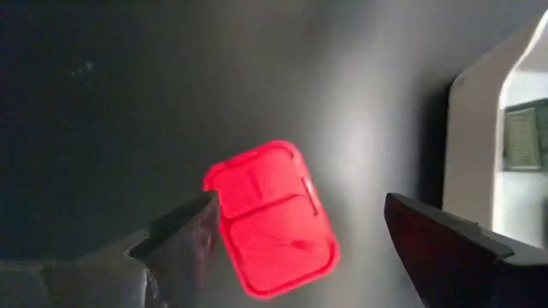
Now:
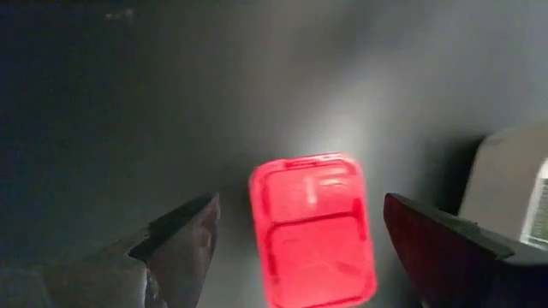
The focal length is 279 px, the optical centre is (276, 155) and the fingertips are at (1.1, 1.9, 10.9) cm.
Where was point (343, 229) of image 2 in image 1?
[294, 209]
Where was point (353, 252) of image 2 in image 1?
[309, 229]
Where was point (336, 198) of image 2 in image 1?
[281, 182]
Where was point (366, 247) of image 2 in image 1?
[321, 221]
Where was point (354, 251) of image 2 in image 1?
[310, 227]
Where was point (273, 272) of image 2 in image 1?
[240, 262]
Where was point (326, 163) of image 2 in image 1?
[265, 153]
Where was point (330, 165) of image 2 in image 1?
[269, 154]
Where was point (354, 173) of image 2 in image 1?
[293, 155]
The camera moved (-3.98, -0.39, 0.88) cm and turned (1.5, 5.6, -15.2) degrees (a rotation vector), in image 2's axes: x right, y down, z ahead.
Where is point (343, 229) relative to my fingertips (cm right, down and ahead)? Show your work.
In image 1: (294, 209)
Lens distortion: small
Corrected for the turn = (294, 209) rotated by (-1.5, -5.6, 15.2) degrees = (251, 216)
Parallax in x = 251 - 343 = -92 px
Pixels from centre = 251 - 276 = -25 px
Depth = (focal length * move right - pixels from centre * move ahead) / parallax = (279 * (-3.98) - (-25) * 0.88) / (-92) = (-1110.42 - (-22)) / (-92) = -1088.42 / (-92) = 11.8 cm
Right of the camera = (x - centre x) * depth / focal length = (343 - 276) * 11.8 / 279 = 2.8 cm
Down from the camera = (y - centre y) * depth / focal length = (229 - 155) * 11.8 / 279 = 3.1 cm
Offset = (right, down, depth) - fingertips = (2.8, 3.1, 11.8) - (1.1, 1.9, 10.9) = (1.7, 1.2, 0.9) cm
Is that point where the fingertips would close? maybe
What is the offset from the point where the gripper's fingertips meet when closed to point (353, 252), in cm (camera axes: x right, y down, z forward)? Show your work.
In image 1: (309, 229)
Lens distortion: small
Corrected for the turn = (309, 229) rotated by (-1.5, -5.6, 15.2) degrees = (260, 239)
Parallax in x = 260 - 353 = -93 px
Pixels from centre = 260 - 276 = -16 px
Depth = (focal length * move right - pixels from centre * move ahead) / parallax = (279 * (-3.98) - (-16) * 0.88) / (-93) = (-1110.42 - (-14.08)) / (-93) = -1096.34 / (-93) = 11.8 cm
Right of the camera = (x - centre x) * depth / focal length = (353 - 276) * 11.8 / 279 = 3.3 cm
Down from the camera = (y - centre y) * depth / focal length = (252 - 155) * 11.8 / 279 = 4.1 cm
Offset = (right, down, depth) - fingertips = (3.3, 4.1, 11.8) - (1.1, 1.9, 10.9) = (2.2, 2.2, 0.9) cm
Is that point where the fingertips would close? no
